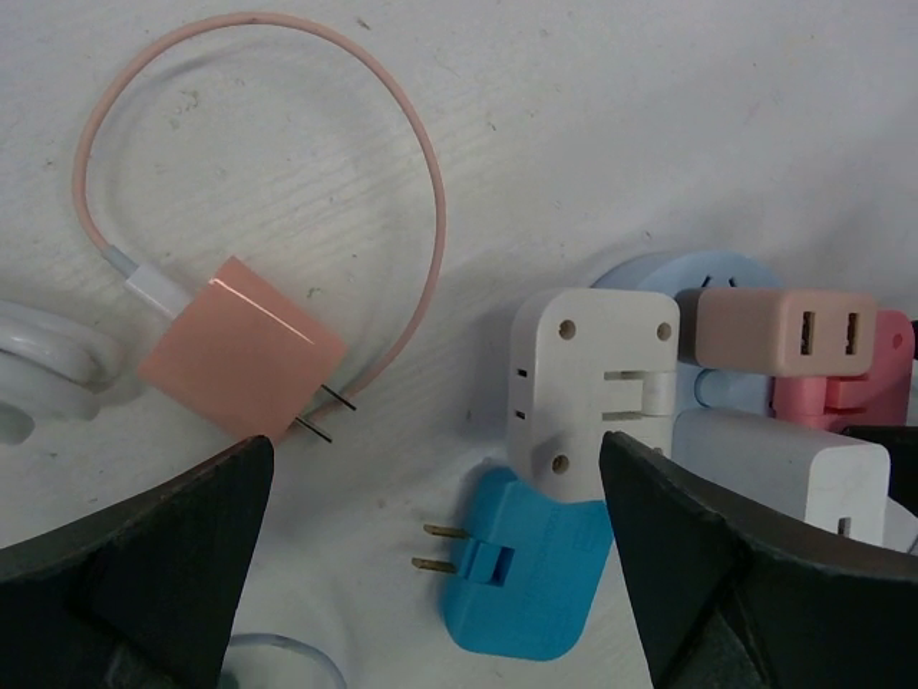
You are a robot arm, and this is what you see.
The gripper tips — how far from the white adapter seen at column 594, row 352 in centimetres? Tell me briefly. Looks like 5.4 cm.
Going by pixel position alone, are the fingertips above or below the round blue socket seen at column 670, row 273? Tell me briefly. The fingertips appear below the round blue socket seen at column 670, row 273 in the 2D image.
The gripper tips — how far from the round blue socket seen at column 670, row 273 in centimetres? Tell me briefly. Looks like 10.6 cm.
